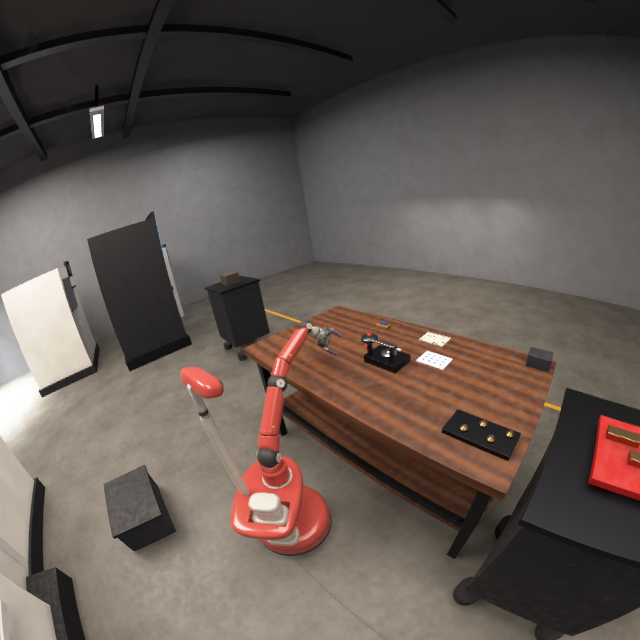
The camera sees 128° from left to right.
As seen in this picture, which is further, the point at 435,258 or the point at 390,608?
the point at 435,258

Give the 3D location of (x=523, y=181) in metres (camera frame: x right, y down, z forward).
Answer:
(3.688, -2.510, 3.849)

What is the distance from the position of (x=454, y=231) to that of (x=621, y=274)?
358.7 centimetres

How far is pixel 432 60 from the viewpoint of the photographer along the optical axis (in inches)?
152.43

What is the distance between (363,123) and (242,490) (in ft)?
24.655

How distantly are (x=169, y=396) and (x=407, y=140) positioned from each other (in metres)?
6.556

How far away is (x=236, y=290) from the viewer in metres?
3.360

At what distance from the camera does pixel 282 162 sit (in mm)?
7786

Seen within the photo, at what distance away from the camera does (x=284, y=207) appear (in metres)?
8.212

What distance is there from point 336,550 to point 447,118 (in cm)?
669.0

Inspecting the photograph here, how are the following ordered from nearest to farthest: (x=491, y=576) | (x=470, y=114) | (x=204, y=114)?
1. (x=491, y=576)
2. (x=470, y=114)
3. (x=204, y=114)

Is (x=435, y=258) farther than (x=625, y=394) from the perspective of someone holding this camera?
Yes

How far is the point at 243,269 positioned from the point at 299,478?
714.7cm

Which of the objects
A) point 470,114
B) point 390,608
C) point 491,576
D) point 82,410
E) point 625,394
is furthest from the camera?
point 470,114

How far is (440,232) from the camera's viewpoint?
18.583 ft

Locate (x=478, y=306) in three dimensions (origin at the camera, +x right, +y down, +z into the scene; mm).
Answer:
(2514, -214, 4069)

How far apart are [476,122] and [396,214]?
115.10 inches

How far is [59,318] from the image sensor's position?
10.936 ft

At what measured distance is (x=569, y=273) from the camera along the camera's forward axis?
3.766m

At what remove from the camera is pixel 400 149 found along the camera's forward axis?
5.515 metres

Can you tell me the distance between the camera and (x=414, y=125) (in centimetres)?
498.3

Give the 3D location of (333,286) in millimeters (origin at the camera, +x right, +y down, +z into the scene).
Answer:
(294, -730, 6210)
